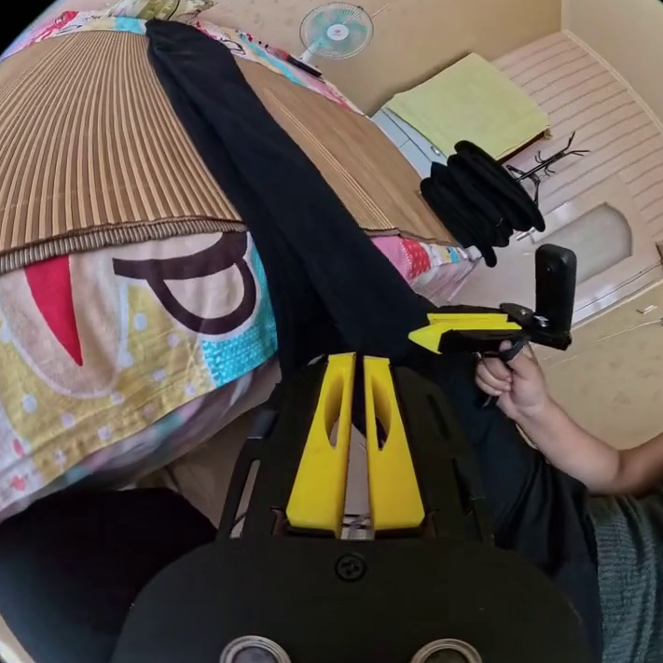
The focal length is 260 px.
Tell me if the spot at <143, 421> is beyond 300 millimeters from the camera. No
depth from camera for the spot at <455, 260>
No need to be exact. 681 millimeters
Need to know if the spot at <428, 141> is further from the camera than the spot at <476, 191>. Yes
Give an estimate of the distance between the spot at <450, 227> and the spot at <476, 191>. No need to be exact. 153 millimeters
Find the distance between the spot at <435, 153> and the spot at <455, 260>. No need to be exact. 1329 millimeters
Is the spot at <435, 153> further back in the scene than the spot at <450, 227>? Yes
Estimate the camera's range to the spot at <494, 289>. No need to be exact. 1852 millimeters
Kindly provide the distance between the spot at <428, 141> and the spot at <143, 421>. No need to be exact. 2045 millimeters
